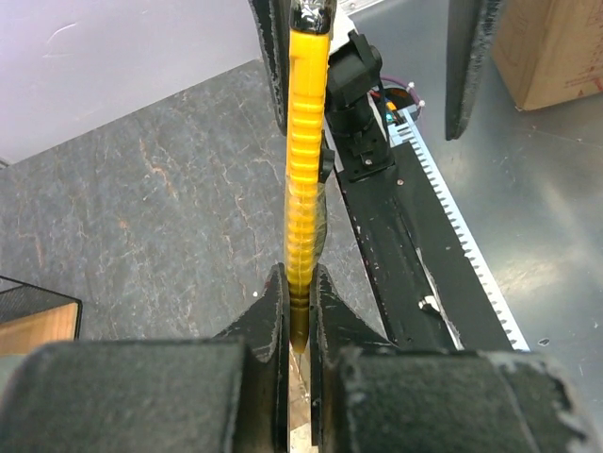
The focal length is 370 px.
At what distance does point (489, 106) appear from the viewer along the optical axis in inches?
20.22

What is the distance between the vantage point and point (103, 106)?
76.0 cm

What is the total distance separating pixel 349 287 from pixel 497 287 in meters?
0.169

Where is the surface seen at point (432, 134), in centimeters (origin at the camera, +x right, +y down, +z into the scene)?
(17.9, -13.2, 52.3)

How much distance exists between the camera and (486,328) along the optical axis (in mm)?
396

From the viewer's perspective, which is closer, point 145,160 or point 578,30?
point 578,30

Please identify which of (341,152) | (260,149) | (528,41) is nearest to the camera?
(528,41)

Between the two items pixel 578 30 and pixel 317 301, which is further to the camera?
pixel 578 30

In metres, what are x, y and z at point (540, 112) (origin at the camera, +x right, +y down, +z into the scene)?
(0.310, -0.153, 0.486)

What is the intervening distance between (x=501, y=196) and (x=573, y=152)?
0.103m

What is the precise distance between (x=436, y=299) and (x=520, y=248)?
113mm

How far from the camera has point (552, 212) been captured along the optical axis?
1.405 feet

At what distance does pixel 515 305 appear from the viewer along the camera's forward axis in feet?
1.310

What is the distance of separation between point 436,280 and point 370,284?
0.079 m

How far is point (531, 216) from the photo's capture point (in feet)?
1.424

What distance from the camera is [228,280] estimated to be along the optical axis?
0.519 meters

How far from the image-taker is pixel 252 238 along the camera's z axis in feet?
1.765

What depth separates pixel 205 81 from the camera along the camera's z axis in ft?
2.381

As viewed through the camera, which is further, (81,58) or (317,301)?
(81,58)

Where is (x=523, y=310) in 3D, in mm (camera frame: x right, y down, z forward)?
(234, 89, 395)

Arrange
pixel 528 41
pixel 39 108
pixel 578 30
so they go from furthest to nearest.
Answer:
pixel 39 108
pixel 528 41
pixel 578 30

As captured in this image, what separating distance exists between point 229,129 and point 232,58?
188 mm

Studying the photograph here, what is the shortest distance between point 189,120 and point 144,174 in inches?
5.14
